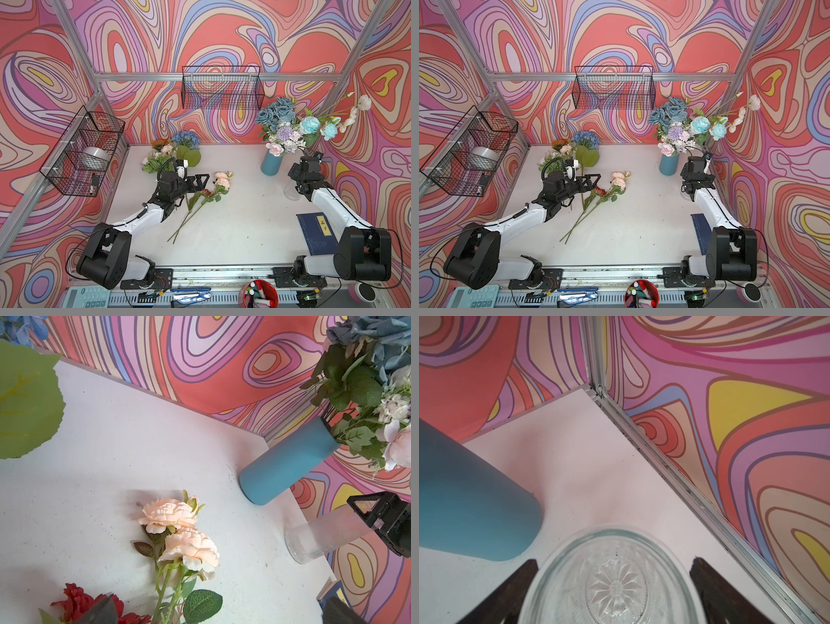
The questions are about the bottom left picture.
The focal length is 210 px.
- lateral correction for the peach roses at 176,529: left
- forward gap from the gripper tips along the tool axis to the peach roses at 176,529 (centimetres): 15.5
